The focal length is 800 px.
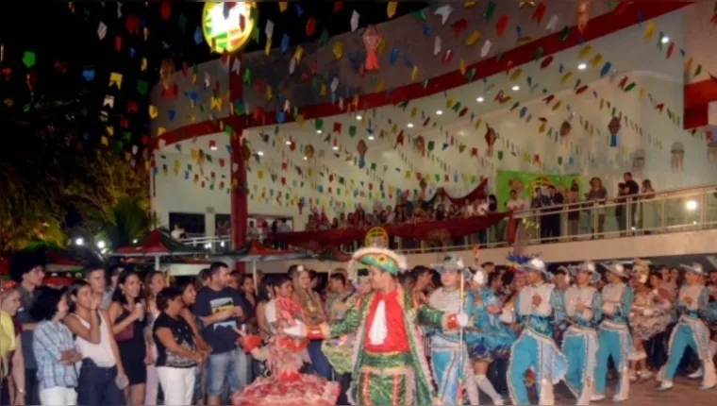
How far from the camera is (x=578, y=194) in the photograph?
1758cm

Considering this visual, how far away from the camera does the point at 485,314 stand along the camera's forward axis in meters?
9.02

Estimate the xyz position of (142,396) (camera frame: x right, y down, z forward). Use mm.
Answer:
(-2111, 1889, 7863)

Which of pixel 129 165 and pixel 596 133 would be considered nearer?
pixel 596 133

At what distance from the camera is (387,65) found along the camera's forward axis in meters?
20.0

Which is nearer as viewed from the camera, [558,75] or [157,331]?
[157,331]

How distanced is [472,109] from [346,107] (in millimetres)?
3365

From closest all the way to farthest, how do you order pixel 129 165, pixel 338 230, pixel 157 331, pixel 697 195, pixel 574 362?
1. pixel 157 331
2. pixel 574 362
3. pixel 697 195
4. pixel 338 230
5. pixel 129 165

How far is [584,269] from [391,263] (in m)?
4.22

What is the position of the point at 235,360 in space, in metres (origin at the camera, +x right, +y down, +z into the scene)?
(-1.28, 1.64, 8.36)

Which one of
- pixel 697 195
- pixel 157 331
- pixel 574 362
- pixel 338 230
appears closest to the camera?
pixel 157 331

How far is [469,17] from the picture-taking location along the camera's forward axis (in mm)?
17406

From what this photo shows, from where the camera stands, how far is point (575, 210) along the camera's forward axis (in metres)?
16.0

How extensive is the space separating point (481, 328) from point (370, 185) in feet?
59.4

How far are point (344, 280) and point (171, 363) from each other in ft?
14.6

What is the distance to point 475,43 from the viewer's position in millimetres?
17406

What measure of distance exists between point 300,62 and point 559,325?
13.8 m

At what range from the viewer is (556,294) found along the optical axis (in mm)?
8961

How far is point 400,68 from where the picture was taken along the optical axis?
19.6 metres

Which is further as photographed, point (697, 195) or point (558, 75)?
point (558, 75)

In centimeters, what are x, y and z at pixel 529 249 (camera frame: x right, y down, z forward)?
(354, 96, 1658)

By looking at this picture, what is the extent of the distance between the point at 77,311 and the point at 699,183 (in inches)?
548

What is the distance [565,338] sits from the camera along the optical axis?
962 cm
